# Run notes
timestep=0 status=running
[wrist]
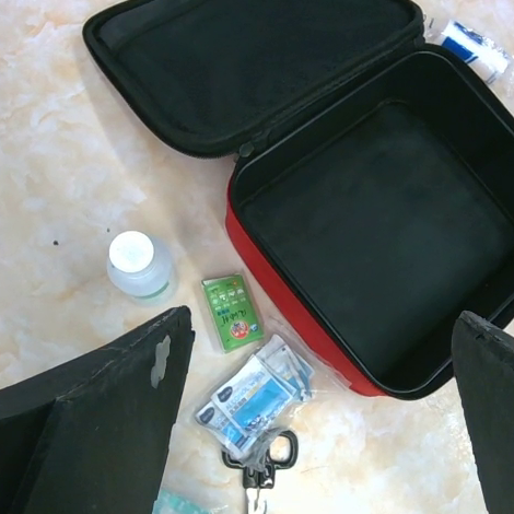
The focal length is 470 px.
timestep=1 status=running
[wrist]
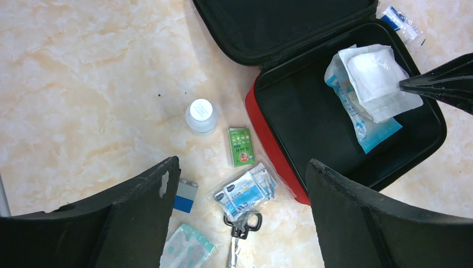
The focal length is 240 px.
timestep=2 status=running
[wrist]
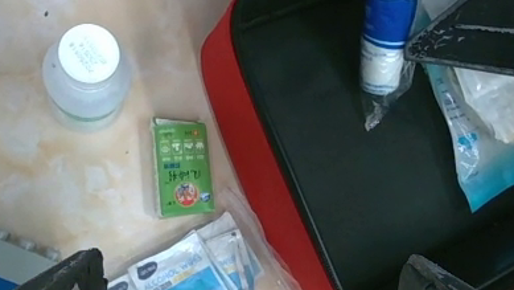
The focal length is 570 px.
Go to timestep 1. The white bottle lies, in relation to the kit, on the left side of it in the image.
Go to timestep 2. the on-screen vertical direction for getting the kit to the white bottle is up
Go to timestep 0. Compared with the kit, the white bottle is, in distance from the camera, closer.
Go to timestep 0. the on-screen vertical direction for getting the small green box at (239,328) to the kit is up
